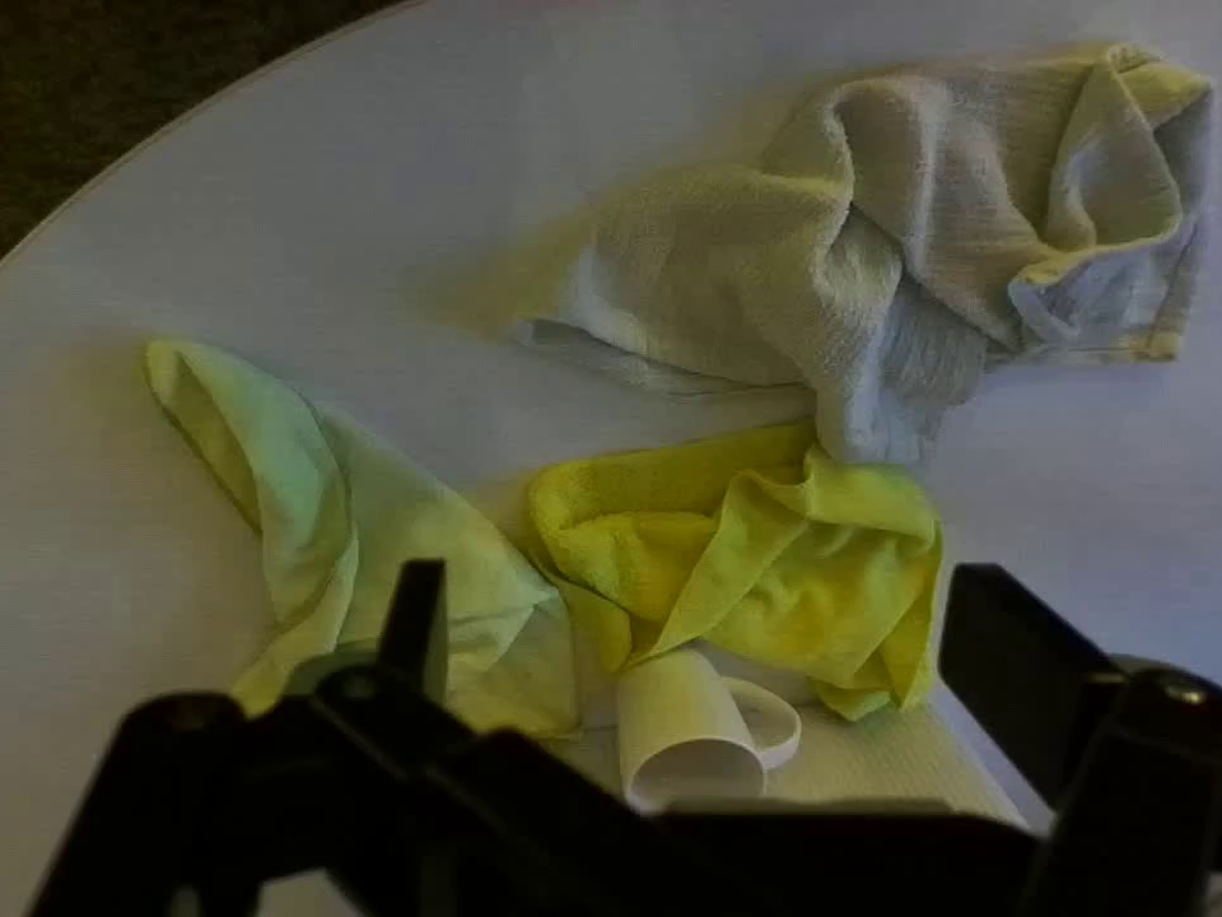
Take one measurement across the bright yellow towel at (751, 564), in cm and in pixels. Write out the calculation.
Real span ≈ 24.5 cm
Opposite edges: (542, 549), (934, 578)
Span in pixels = sqrt((934 - 542)^2 + (578 - 549)^2) = 393 px
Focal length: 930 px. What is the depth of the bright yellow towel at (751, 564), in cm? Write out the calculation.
Distance from the camera = focal length * real span / span in pixels = 930 * 24.5 / 393 = 58.0 cm
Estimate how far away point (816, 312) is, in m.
0.47
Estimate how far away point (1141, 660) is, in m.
0.65
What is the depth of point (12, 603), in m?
0.58
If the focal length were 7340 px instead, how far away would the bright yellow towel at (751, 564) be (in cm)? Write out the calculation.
Distance from the camera = focal length * real span / span in pixels = 7340 * 24.5 / 393 = 457.6 cm
